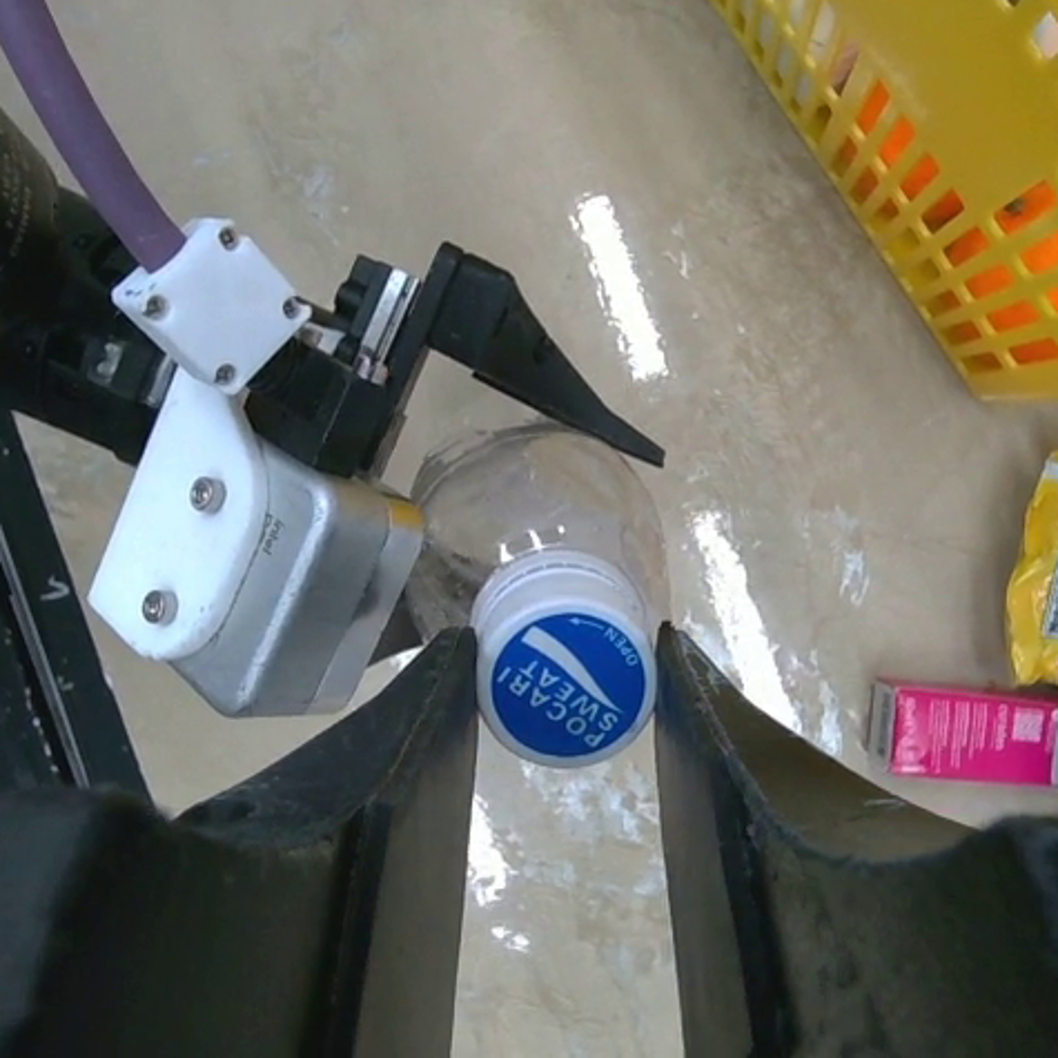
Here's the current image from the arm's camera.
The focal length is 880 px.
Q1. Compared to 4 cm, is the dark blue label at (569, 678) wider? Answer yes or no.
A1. no

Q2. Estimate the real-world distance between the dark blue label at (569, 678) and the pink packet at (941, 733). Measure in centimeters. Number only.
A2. 27.6

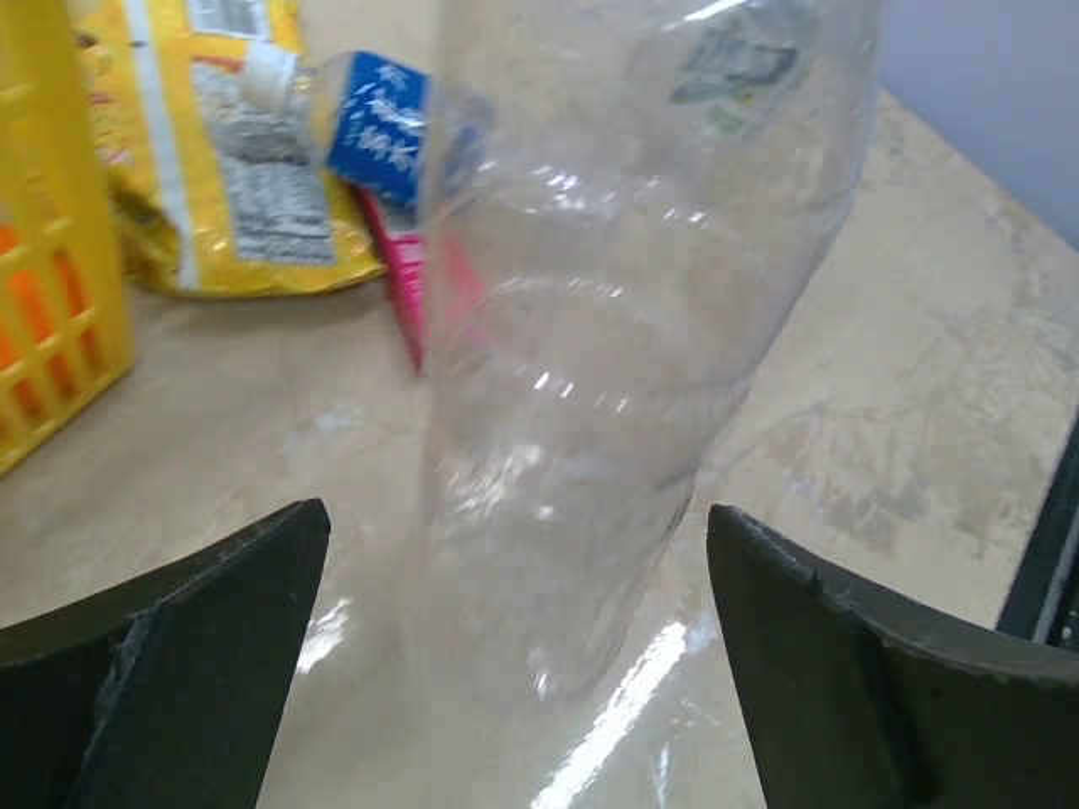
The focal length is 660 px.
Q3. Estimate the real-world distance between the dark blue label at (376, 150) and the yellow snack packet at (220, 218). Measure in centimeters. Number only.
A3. 8.1

